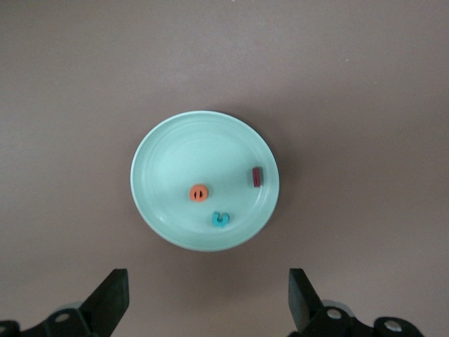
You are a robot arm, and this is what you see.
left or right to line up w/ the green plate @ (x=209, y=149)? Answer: Left.
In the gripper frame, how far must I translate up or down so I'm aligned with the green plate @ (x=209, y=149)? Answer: 3 inches up.
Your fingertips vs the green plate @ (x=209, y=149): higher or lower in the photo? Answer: Lower.
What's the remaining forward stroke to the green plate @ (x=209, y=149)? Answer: About 8 inches.
